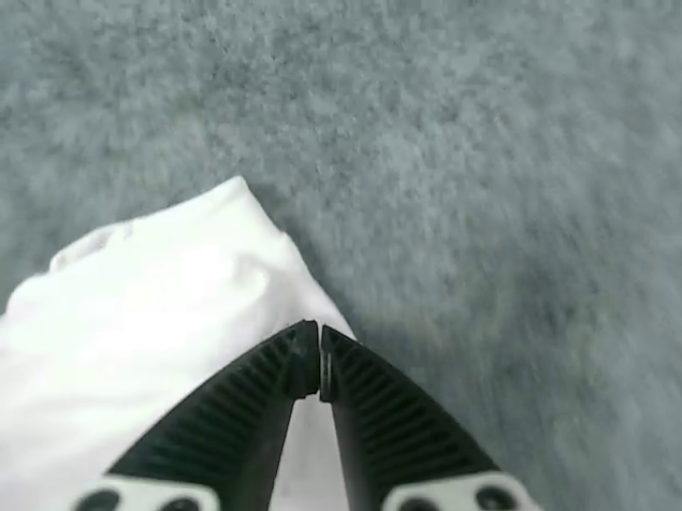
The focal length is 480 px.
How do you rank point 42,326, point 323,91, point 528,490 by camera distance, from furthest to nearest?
point 528,490 → point 323,91 → point 42,326

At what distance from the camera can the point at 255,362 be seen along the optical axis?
109 mm

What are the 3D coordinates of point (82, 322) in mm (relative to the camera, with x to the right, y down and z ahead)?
(-62, 16, 118)

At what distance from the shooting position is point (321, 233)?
0.14 meters

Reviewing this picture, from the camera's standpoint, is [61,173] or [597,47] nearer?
[61,173]

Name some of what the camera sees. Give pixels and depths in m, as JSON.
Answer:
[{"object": "white shirt", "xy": [157, 310], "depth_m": 0.117}]

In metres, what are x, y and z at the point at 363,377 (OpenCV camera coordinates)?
(0.005, 0.027, 0.107)

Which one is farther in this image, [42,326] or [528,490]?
[528,490]

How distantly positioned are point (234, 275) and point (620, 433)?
0.14 metres

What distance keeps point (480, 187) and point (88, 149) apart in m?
0.11

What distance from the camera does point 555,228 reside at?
0.15 m

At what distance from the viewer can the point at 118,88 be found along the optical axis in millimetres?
131

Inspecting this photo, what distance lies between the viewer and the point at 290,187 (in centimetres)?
14.0

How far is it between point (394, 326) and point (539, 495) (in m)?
0.08

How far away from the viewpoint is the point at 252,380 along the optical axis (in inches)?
4.09

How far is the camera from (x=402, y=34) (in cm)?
14.2

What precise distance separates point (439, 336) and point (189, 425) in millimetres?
85

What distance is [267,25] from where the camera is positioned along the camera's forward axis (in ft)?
0.44
